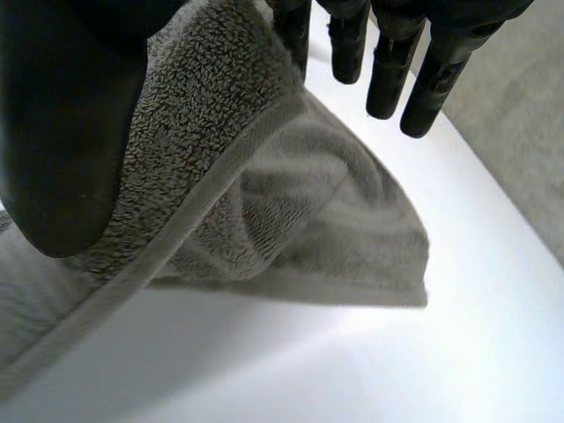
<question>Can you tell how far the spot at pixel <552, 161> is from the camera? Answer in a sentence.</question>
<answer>It's roughly 574 millimetres from the lens.</answer>
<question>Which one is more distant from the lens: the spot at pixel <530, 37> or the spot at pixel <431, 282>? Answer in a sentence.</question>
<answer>The spot at pixel <530, 37> is farther.</answer>
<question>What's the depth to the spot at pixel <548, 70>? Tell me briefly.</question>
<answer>Roughly 568 millimetres.</answer>
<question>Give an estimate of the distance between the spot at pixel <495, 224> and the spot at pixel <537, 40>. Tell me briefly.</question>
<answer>Close to 325 millimetres.</answer>
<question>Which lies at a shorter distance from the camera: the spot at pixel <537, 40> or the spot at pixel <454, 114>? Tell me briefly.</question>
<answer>the spot at pixel <537, 40></answer>
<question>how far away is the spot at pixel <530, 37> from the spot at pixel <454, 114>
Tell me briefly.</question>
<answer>About 165 millimetres apart.</answer>
